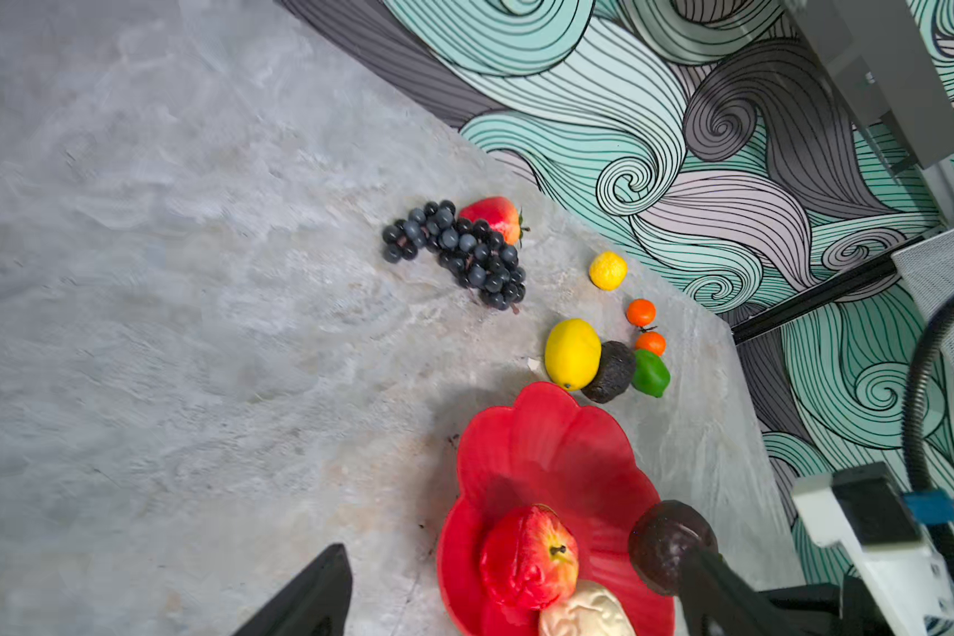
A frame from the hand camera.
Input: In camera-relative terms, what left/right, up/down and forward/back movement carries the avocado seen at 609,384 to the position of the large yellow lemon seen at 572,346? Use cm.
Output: left by 5.0, up by 4.2 and back by 3.5
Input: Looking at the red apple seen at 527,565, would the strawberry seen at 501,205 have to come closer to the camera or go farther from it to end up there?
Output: closer
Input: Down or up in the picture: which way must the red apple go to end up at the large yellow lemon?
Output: up
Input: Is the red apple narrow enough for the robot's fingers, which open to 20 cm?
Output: Yep
